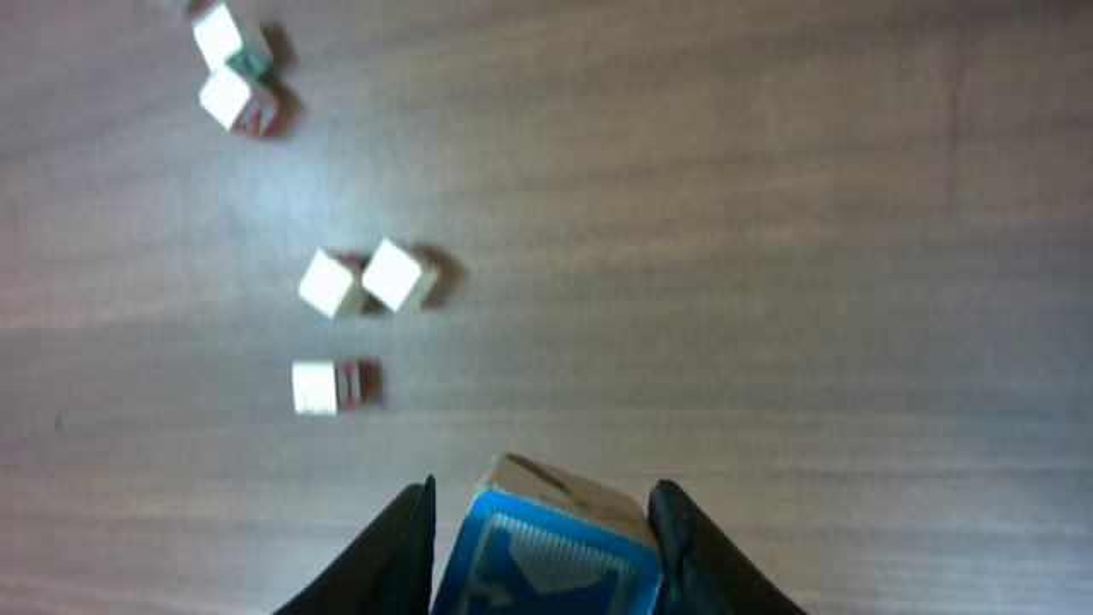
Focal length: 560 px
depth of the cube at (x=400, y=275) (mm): 324
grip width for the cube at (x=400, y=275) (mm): 40
